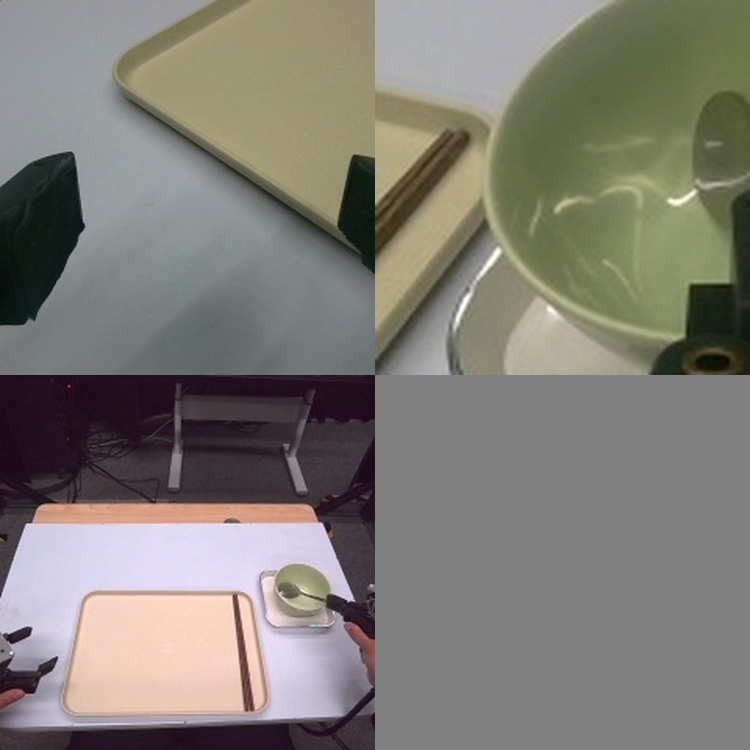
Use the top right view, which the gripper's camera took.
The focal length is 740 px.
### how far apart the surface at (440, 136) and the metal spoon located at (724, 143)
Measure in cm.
12.1 centimetres.

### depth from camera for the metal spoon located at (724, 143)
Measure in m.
0.197 metres.

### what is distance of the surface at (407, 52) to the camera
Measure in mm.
344 millimetres.

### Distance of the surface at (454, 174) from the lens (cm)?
27.5 centimetres.

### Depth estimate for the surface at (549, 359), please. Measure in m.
0.212 metres.

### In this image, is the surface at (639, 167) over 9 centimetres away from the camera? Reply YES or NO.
YES.

